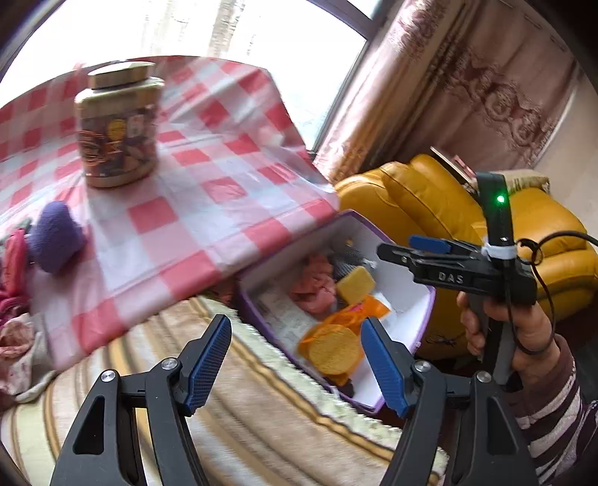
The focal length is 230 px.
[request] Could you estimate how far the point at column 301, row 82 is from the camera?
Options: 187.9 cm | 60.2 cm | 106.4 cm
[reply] 106.4 cm
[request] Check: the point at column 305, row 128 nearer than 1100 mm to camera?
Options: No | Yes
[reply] No
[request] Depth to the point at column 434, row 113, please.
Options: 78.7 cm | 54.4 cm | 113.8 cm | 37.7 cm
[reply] 113.8 cm
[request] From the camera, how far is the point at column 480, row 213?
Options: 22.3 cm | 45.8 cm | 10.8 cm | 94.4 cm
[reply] 94.4 cm
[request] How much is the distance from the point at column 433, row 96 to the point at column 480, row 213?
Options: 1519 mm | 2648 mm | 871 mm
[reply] 871 mm
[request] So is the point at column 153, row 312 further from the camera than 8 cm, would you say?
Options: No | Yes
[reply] Yes
